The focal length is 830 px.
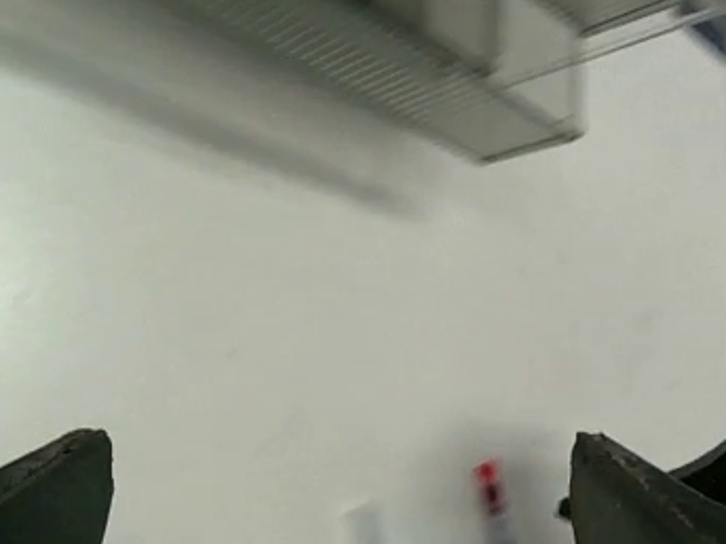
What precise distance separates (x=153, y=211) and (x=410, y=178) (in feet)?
0.509

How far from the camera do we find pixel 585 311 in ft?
1.787

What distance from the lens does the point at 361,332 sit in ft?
1.325

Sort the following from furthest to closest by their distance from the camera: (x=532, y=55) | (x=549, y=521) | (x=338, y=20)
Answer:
(x=549, y=521) > (x=532, y=55) > (x=338, y=20)

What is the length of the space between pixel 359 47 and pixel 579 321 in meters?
0.293

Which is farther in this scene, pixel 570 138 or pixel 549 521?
pixel 549 521

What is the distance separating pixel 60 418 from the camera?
296 mm

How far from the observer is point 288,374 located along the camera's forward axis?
1.210 ft

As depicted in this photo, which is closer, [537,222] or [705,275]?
[537,222]

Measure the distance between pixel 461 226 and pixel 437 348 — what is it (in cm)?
7.3

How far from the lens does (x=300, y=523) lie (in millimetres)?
361

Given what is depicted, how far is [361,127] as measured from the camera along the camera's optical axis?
1.389 feet

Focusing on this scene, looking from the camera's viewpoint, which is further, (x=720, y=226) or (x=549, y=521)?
(x=720, y=226)

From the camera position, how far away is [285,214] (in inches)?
15.01

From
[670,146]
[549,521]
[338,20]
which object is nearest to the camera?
[338,20]

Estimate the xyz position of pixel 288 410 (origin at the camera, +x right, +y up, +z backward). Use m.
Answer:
(-0.033, -0.062, -0.366)

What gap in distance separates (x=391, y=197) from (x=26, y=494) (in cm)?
33.2

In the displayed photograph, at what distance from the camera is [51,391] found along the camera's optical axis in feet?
0.968

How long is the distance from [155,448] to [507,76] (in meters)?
0.206

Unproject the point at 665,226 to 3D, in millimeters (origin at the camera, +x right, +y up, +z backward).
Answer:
(231, 34, -636)

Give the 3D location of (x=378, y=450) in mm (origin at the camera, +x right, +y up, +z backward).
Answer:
(8, -88, -401)

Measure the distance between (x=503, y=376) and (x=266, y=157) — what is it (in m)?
0.192

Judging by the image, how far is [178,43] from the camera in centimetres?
35.5
